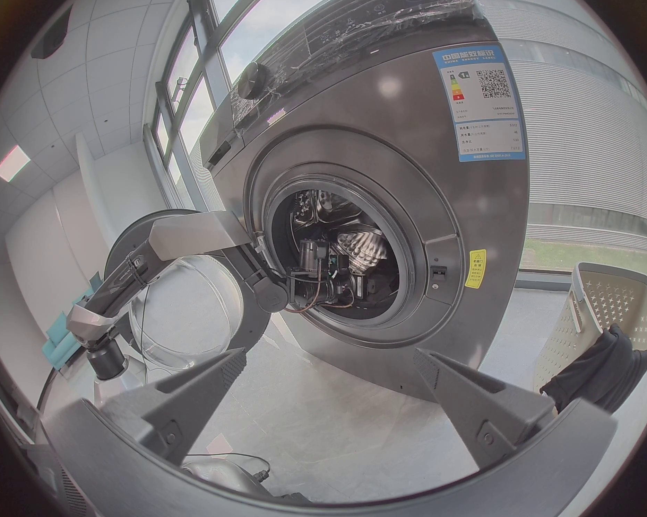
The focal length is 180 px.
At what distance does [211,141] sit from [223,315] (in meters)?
0.416

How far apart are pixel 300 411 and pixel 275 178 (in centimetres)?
68.7

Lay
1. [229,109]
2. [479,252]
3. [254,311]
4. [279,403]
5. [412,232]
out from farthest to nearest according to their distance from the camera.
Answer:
1. [279,403]
2. [254,311]
3. [229,109]
4. [412,232]
5. [479,252]

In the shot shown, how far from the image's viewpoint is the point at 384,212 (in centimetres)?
21.8

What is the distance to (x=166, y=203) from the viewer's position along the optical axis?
2.753 m

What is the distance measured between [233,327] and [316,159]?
43.2 cm

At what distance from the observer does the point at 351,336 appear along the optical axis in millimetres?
421

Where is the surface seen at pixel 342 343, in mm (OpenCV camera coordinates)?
(51, 231, 461)

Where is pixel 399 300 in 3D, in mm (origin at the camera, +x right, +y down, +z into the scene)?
(124, 69, 276)

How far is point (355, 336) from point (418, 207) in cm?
33.6

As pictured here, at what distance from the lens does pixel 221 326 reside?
408mm

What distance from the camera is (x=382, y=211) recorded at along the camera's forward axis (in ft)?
0.716

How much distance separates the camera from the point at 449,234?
0.179m

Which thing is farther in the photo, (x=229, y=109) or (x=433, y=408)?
(x=433, y=408)

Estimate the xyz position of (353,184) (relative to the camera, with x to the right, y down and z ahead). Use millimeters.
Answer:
(38, -97, 222)

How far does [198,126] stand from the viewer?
139.9 cm

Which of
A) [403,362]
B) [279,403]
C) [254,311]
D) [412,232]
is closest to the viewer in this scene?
[412,232]

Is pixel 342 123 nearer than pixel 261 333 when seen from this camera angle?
Yes

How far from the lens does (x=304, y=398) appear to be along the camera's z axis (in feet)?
1.738

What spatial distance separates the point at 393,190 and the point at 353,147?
6.9cm

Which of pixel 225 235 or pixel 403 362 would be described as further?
pixel 403 362

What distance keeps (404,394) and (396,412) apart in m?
0.062

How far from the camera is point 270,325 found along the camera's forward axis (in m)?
0.920
